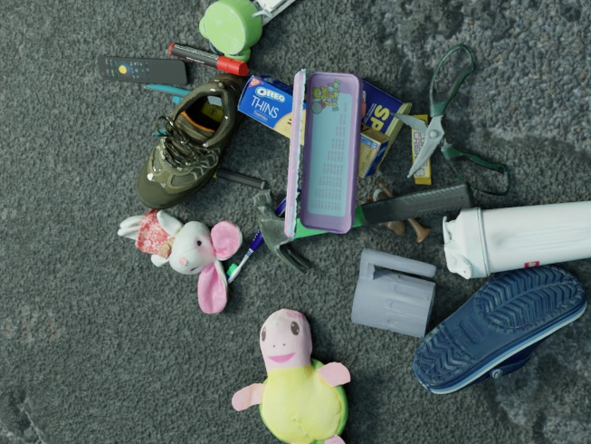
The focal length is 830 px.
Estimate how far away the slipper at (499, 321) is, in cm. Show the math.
Edge pixels: (427, 390), (567, 271)
Real size across the line of sight ≈ 25.0 cm
Apparent size = √((567 − 427)² + (390 − 271)²) = 184 px
Distance from the camera = focal length × real size ÷ apparent size = 830 × 25.0 ÷ 184 = 112.8 cm
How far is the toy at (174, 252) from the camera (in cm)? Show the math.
Edge pixels: (123, 220), (223, 310)
Real size across the line of sight ≈ 20.2 cm
Apparent size = √((223 − 123)² + (310 − 220)²) = 135 px
Distance from the camera = focal length × real size ÷ apparent size = 830 × 20.2 ÷ 135 = 124.2 cm
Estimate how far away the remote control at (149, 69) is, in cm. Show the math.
Edge pixels: (100, 70), (187, 73)
Real size across the line of sight ≈ 13.5 cm
Apparent size = √((187 − 100)² + (73 − 70)²) = 87 px
Distance from the camera = focal length × real size ÷ apparent size = 830 × 13.5 ÷ 87 = 128.8 cm
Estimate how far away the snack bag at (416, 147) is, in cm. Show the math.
Edge pixels: (418, 114), (422, 185)
Real size across the line of sight ≈ 9.9 cm
Apparent size = √((422 − 418)² + (185 − 114)²) = 71 px
Distance from the camera = focal length × real size ÷ apparent size = 830 × 9.9 ÷ 71 = 115.7 cm
